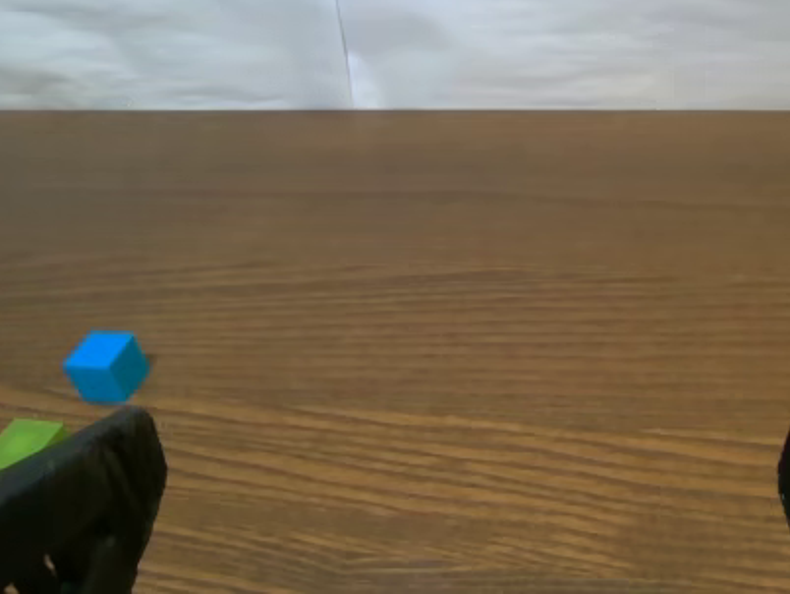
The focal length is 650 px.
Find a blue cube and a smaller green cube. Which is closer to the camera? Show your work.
Blue cube: pixel (107, 366), depth ≈ 33.1 cm
Smaller green cube: pixel (28, 435), depth ≈ 28.9 cm
Depths: 28.9 < 33.1
Closer to the camera: smaller green cube
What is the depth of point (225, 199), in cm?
52.1
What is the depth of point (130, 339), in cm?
34.7
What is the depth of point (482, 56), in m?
0.607
